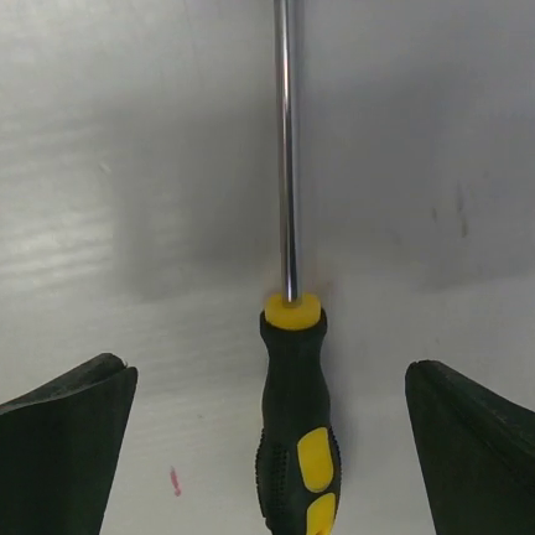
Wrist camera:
**Fingertips: closer than 5 inches to the screwdriver seen at (297,455)? Answer in JSON.**
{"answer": true}

